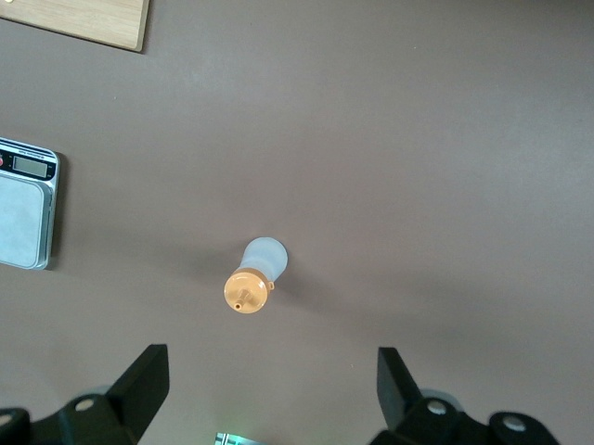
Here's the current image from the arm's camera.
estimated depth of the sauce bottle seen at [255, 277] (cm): 42.8
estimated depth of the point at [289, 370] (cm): 62.3
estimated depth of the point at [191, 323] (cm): 62.0
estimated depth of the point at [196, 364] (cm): 63.5
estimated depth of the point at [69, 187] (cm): 58.8
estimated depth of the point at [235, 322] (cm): 61.3
